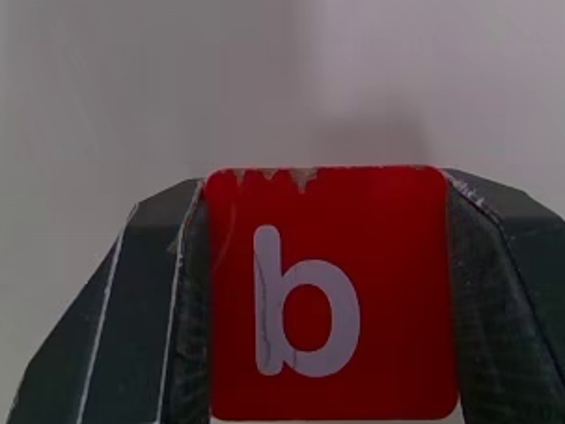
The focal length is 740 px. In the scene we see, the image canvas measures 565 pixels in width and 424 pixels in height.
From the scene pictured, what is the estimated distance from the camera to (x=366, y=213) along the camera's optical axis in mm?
94

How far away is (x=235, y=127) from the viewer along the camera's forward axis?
0.11 metres

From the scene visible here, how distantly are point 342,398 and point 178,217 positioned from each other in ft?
0.10

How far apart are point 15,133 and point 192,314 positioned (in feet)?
0.17

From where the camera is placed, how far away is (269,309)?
9.4 cm

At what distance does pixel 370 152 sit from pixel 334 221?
0.71 inches

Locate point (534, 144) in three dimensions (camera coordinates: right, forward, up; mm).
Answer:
(36, 105, 10)

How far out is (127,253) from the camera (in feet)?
0.25

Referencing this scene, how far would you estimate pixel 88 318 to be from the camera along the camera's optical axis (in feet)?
0.23

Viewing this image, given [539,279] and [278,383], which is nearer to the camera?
[539,279]

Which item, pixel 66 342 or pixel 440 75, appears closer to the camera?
pixel 66 342

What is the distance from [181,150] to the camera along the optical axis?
110 mm

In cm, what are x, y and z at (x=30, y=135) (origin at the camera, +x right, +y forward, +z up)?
(-3.9, 11.1, 1.2)

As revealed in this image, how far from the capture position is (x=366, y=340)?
9.4cm

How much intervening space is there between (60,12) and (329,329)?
0.201ft

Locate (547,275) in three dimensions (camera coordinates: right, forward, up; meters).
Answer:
(0.025, 0.071, -0.006)

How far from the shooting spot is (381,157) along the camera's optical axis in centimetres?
10.7

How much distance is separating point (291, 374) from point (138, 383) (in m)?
0.03

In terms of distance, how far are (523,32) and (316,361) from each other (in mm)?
54

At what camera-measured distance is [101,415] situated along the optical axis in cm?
6.2
